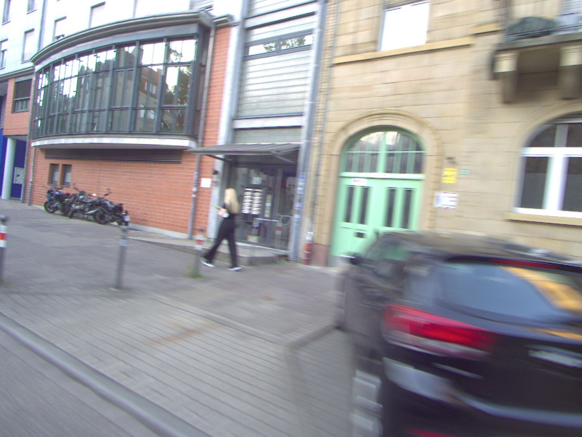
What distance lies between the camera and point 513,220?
6.81 metres

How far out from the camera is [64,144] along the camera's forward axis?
1635 centimetres

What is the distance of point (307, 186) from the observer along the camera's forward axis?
1009 centimetres

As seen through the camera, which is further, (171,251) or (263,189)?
(263,189)

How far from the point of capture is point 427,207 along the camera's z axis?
8131 millimetres

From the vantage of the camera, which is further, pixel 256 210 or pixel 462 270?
pixel 256 210

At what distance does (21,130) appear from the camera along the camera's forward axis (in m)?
21.3

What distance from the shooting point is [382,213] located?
9.09m

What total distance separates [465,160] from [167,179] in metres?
10.4

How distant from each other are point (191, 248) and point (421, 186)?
6.07 metres

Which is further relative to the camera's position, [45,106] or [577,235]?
[45,106]

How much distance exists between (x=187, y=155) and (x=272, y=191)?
10.7 feet

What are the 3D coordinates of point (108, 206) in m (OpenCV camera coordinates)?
(-6.77, -0.42, 13.84)

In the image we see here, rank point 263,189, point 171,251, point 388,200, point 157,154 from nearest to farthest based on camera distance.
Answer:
point 388,200, point 171,251, point 263,189, point 157,154

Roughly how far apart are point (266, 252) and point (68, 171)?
1367cm

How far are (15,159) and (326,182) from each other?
2186 cm

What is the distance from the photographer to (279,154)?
31.4 ft

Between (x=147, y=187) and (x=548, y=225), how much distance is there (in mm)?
13030

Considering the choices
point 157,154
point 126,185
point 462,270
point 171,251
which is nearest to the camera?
point 462,270

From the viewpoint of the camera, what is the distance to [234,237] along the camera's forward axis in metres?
7.96

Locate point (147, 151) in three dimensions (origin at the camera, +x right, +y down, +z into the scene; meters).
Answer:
(-5.61, -2.51, 14.48)

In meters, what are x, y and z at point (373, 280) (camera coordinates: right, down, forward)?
(0.73, 0.52, 3.09)

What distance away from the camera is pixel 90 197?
16.6 metres
